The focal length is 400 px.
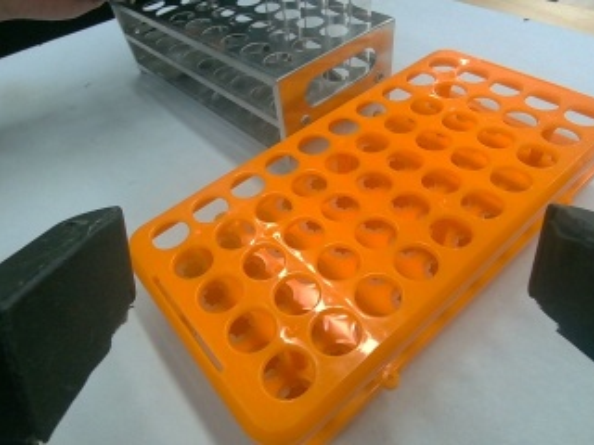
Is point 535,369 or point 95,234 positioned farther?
point 535,369

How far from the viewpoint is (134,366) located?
201 millimetres

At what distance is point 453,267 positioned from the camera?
0.159 meters

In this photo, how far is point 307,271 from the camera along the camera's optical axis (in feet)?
0.550

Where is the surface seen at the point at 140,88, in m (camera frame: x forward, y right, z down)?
(0.392, -0.152, -0.131)

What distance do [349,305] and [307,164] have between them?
86 millimetres

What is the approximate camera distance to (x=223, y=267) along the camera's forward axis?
0.568ft

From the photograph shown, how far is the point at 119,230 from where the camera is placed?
0.084 metres

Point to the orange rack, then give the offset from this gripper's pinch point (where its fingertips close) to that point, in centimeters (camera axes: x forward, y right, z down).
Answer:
[390,230], offset (6.9, 3.2, -0.5)

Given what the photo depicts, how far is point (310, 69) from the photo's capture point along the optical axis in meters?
0.237

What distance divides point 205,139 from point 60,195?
114mm

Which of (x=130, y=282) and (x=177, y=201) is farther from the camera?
(x=177, y=201)

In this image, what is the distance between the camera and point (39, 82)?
1.396ft

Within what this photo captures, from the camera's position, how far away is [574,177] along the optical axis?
18.9 cm

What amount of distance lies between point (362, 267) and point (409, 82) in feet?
0.492

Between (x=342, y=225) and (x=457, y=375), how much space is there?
0.084 m

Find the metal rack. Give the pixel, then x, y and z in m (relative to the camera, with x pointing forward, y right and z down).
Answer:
[281, 56], at (0.247, -0.010, -0.102)

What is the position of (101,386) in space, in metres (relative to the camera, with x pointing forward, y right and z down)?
(0.196, -0.096, 0.080)

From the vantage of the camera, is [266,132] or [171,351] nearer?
[171,351]
